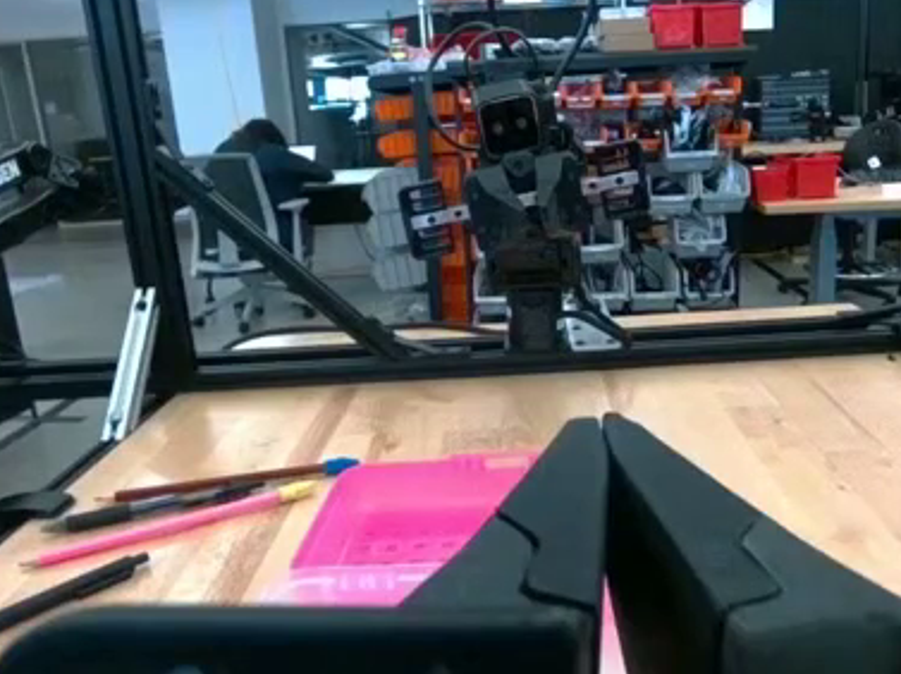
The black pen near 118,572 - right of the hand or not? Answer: Nope.
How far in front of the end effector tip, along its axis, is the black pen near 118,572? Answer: 27.1cm.
